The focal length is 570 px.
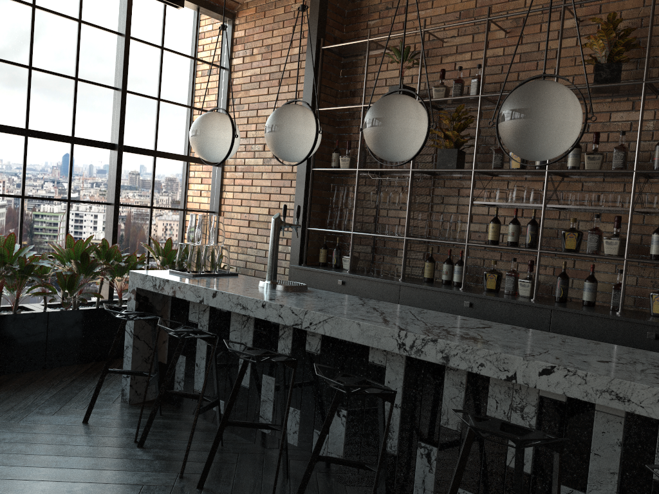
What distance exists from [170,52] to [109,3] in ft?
2.36

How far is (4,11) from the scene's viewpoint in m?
4.55

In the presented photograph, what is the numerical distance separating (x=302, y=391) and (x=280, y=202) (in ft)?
9.52

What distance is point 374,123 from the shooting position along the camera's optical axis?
2.80 metres

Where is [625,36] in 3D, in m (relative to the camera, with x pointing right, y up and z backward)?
(2.03, 1.44, -3.92)

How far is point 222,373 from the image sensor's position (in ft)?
11.6

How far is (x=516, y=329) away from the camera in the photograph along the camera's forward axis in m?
2.77

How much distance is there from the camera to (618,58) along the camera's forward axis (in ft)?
12.6

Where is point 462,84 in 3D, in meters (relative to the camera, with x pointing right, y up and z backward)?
(1.08, 1.32, -4.63)

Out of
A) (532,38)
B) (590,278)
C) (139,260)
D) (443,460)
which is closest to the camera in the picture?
(443,460)

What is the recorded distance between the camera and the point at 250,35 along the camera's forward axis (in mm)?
6042

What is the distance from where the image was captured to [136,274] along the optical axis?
381 centimetres

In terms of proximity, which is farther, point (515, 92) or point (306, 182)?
point (306, 182)

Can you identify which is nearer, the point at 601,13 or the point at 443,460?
the point at 443,460

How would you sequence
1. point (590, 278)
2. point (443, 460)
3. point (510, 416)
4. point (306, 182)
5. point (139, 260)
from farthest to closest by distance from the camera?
point (306, 182), point (139, 260), point (590, 278), point (443, 460), point (510, 416)

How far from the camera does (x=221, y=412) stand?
354 cm

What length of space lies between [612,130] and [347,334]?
8.95 feet

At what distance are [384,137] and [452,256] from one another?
2.35 meters

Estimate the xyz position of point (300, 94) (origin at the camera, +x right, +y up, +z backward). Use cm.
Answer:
(-28, 148, -554)

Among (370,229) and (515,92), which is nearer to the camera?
(515,92)

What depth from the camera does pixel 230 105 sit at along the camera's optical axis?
6.22 meters

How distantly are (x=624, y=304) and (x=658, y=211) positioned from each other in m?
0.77

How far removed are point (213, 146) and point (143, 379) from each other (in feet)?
5.45
